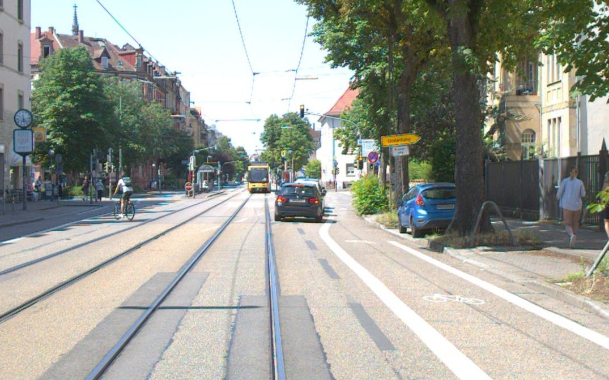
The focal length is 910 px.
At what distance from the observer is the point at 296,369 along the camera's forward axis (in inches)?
291

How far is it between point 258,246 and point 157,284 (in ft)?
24.3

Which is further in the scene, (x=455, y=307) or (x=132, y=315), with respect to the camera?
(x=455, y=307)

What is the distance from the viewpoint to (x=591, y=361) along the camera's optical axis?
794 centimetres

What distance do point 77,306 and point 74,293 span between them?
139 cm

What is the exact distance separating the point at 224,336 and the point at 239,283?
4485mm

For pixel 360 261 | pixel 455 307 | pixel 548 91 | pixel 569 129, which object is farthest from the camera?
pixel 548 91

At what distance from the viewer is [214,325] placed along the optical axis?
949 centimetres

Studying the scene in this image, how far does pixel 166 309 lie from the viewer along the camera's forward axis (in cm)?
1087

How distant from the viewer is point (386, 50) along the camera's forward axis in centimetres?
4016

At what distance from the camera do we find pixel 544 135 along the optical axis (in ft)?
162

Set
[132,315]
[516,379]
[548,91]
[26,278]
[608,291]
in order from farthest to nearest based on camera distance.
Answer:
[548,91], [26,278], [608,291], [132,315], [516,379]

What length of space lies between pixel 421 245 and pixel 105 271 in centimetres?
961

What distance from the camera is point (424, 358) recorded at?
309 inches

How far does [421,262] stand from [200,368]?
10.8 meters

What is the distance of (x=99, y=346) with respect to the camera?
328 inches

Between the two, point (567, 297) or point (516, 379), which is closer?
point (516, 379)

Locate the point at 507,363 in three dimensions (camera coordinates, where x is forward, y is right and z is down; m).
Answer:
(7.65, 1.69, 1.38)

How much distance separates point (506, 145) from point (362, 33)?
55.3 ft

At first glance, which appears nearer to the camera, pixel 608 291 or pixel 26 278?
pixel 608 291

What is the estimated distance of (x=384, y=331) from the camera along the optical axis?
904 cm

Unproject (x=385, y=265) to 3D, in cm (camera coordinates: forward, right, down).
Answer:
(1688, 149, 133)

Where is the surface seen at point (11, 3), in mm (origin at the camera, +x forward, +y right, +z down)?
(61659, -19908, -12114)
